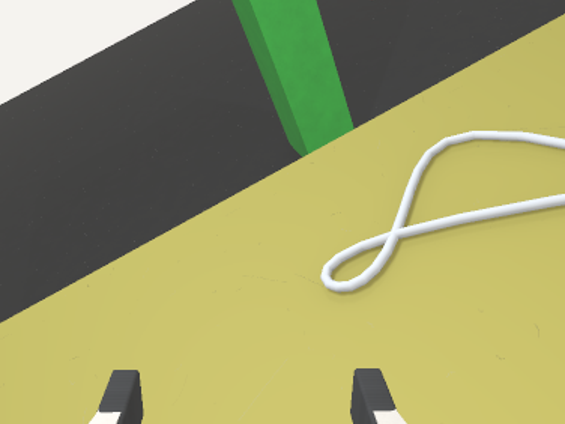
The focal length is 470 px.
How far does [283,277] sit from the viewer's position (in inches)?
10.28

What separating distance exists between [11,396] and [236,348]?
5.66 inches

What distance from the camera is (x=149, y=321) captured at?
27.1 cm

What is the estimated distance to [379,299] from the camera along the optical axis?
230 millimetres

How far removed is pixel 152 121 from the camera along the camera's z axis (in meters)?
2.460

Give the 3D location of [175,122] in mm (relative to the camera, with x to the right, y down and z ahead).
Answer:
(-559, -458, 2343)

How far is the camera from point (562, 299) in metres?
0.202

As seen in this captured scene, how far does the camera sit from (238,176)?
5.830 ft

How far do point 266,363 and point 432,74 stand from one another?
5.942 feet

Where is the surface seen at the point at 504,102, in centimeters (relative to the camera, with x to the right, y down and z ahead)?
(13.9, -6.9, 30.8)

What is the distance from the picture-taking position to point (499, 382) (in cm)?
18.6

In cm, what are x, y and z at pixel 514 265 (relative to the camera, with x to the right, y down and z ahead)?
(10.3, 2.4, 22.1)

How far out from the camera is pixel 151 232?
5.591ft

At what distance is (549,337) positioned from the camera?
19.2 cm
